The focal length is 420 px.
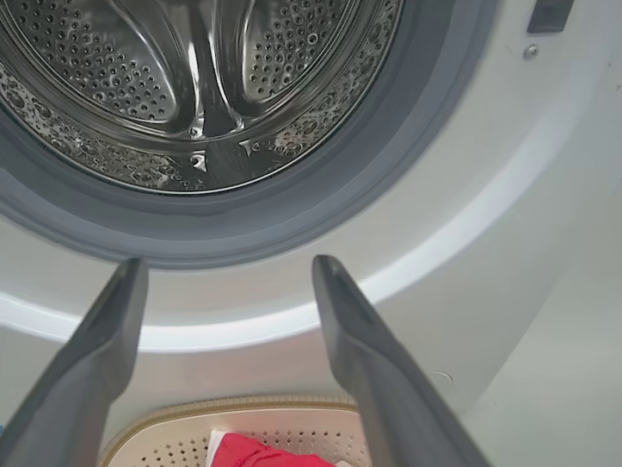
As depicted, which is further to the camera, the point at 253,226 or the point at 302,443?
the point at 302,443

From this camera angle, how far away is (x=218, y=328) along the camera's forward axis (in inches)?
13.69

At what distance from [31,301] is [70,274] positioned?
0.123ft

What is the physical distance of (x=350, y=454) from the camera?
426 millimetres

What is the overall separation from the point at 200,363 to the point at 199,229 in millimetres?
129

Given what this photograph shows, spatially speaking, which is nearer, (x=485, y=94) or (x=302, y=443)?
(x=485, y=94)

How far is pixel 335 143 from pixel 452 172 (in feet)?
0.254

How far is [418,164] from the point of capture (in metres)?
0.296

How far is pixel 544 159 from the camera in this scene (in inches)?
11.90

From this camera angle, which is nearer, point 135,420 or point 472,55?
point 472,55

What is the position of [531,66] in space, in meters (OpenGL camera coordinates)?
(0.124, 0.095, -0.262)

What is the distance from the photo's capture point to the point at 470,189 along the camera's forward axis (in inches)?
11.98

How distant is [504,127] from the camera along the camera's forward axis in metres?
0.280

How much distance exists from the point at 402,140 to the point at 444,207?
0.059 meters

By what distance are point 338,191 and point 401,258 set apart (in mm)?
81

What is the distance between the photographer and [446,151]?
29.2 cm

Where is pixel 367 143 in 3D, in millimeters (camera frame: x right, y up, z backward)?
(36, 58, -283)

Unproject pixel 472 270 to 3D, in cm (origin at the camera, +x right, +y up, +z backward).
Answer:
(12.5, -3.0, -36.3)

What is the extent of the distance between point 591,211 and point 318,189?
19.4 cm

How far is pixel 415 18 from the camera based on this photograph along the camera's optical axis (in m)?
0.239

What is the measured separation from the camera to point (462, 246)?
34.6 centimetres
